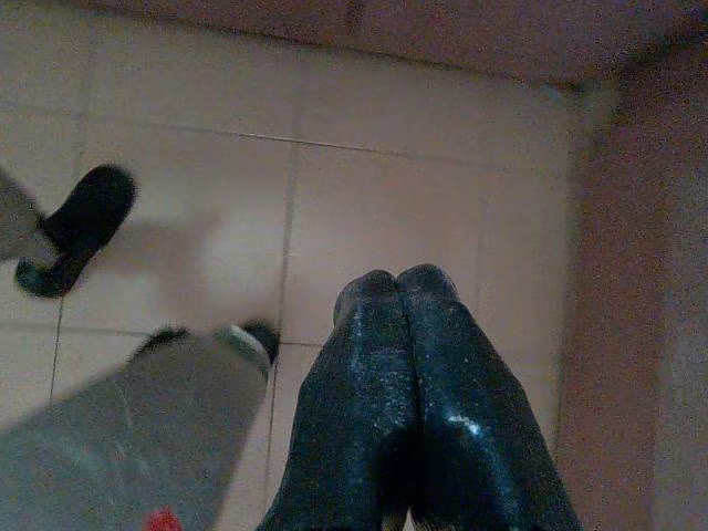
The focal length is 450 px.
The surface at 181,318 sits 24.2 inches from the camera.
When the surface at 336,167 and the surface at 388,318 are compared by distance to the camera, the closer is the surface at 388,318.
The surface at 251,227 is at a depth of 24.7 inches.
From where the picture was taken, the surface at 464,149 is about 26.5 inches away.
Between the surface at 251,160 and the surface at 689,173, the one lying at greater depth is the surface at 251,160.
